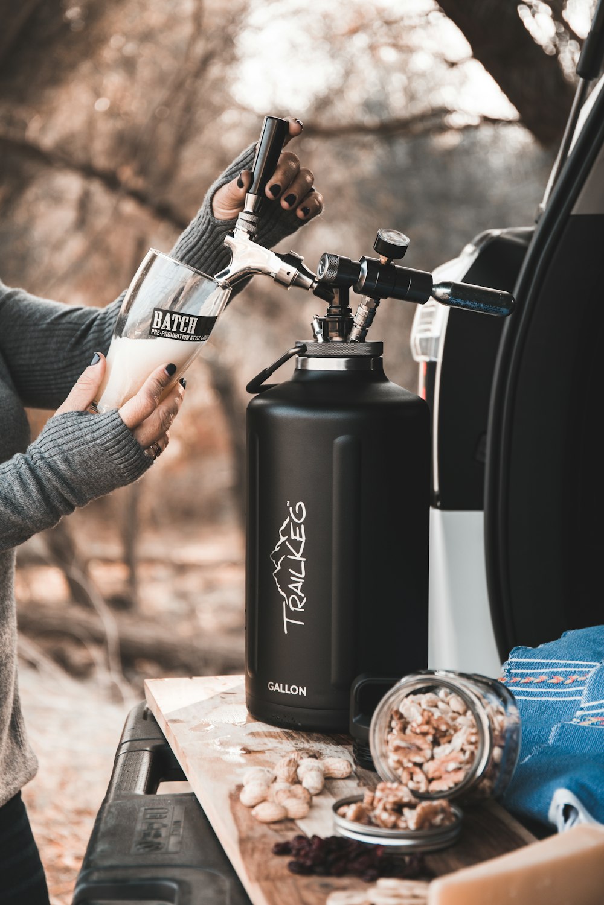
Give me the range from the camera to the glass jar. Roughly 106 cm.
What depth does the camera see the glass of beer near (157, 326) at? Roughly 121 cm.
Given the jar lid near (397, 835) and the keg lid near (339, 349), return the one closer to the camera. The jar lid.
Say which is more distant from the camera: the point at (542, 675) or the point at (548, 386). The point at (548, 386).
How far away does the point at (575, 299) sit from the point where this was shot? Roughly 164 cm.
